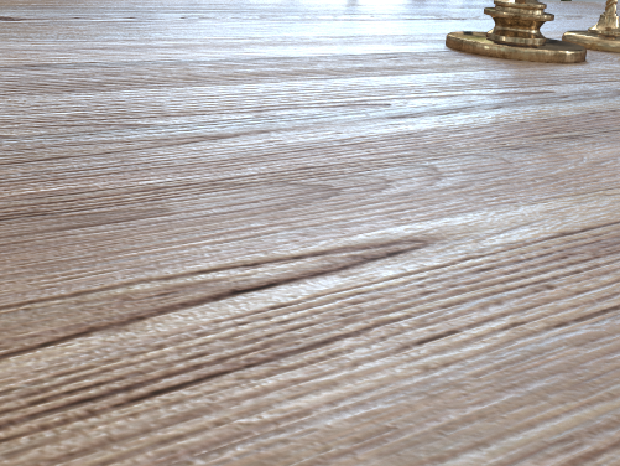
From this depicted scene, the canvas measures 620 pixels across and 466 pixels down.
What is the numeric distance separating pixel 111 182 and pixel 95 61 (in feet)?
0.94

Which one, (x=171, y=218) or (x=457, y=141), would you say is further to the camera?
(x=457, y=141)

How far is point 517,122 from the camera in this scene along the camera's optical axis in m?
0.58

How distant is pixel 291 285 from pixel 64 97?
27 centimetres

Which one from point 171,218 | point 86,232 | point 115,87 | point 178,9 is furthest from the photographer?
point 178,9

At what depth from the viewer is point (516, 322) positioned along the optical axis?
0.93ft

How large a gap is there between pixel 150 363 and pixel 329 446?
0.05 meters

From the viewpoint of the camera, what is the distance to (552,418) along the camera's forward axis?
231 millimetres

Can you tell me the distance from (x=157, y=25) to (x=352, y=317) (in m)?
0.61

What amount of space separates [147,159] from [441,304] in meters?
0.17

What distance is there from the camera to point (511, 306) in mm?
296

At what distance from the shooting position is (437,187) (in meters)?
0.42

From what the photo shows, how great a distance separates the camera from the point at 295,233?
0.34m

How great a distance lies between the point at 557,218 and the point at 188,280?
16 cm

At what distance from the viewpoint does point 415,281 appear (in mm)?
307

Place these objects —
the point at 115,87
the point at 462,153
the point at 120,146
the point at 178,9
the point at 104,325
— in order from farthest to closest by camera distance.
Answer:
the point at 178,9
the point at 115,87
the point at 462,153
the point at 120,146
the point at 104,325

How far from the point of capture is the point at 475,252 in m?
0.34

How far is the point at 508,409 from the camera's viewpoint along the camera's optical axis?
0.23 metres

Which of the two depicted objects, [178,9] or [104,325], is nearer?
[104,325]

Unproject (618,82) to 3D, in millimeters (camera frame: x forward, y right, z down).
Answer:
(776, 217, -106)

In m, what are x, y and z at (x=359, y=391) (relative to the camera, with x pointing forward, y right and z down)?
(0.23, 0.01, 0.03)

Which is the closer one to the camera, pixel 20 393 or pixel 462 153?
pixel 20 393

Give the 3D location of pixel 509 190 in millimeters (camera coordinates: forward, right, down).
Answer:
(425, 76, -17)
